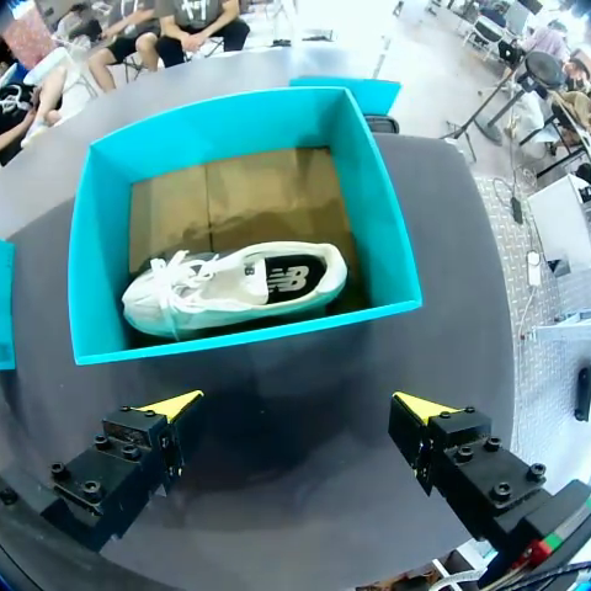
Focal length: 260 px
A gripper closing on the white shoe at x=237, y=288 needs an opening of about 0.076 m.
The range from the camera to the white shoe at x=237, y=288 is 0.262 m.
